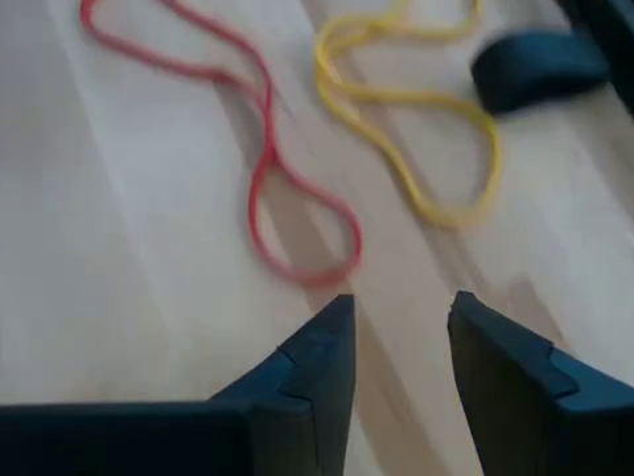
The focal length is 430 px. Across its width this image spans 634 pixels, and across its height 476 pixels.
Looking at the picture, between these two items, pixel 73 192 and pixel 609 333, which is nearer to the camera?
pixel 609 333

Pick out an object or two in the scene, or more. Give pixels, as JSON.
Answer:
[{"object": "red band", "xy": [266, 158]}, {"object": "black band", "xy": [538, 66]}, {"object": "yellow band", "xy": [425, 132]}]

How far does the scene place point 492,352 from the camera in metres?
0.073

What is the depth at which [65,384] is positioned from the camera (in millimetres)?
137

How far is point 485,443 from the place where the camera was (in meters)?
0.078

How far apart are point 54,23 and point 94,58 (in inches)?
0.86

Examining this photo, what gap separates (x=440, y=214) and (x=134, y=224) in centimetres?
10.3

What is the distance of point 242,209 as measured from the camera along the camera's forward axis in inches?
5.84

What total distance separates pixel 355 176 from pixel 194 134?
0.192 ft

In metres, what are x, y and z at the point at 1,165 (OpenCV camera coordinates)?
(-0.105, -0.024, 0.156)

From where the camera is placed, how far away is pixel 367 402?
0.131 meters

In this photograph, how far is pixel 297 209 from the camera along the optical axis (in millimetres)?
147

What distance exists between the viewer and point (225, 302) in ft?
0.463

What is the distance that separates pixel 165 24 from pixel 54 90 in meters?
0.046

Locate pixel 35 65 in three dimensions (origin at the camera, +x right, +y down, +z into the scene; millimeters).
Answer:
(-100, -62, 165)

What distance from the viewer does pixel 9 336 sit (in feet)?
0.465
